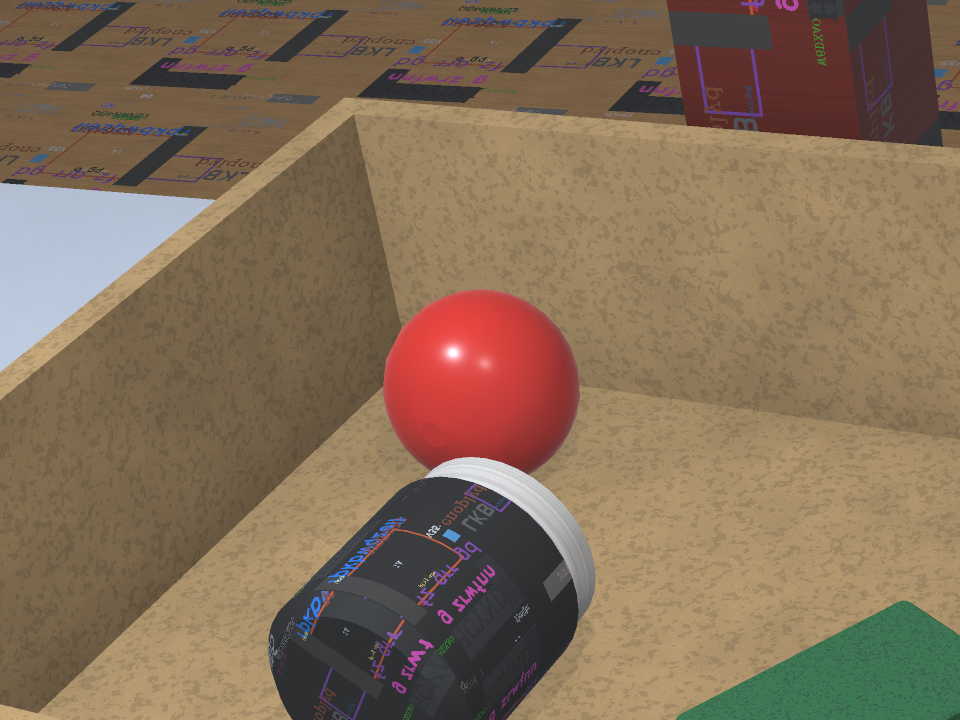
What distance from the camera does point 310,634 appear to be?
91.3 centimetres

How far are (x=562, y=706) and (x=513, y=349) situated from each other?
154mm

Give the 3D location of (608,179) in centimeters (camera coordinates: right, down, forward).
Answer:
(5.0, -7.0, 108.9)

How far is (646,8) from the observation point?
3317 mm

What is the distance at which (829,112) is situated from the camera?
1.052 metres

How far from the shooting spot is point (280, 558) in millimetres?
1079

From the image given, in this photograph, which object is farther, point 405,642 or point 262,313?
point 262,313

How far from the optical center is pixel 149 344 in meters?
1.047

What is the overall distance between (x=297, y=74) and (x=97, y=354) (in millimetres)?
2339

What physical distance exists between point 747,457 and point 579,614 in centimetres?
14.1

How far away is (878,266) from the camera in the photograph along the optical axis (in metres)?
1.043

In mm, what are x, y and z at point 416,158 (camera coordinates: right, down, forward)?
(-26, -81, 1136)

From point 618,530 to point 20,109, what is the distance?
245.1 cm

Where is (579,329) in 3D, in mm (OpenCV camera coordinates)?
(40, -12, 1137)

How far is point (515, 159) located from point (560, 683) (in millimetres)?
234

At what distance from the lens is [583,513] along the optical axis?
1.068 metres

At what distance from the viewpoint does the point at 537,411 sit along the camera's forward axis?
1.058 m

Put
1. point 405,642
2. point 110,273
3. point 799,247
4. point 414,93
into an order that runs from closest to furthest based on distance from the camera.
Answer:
point 405,642, point 799,247, point 110,273, point 414,93

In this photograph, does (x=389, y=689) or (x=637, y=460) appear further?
(x=637, y=460)

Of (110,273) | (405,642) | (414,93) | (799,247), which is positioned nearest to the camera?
(405,642)

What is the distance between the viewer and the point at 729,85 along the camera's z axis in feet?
3.505

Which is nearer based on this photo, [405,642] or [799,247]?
[405,642]

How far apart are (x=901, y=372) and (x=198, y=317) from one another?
0.267 metres
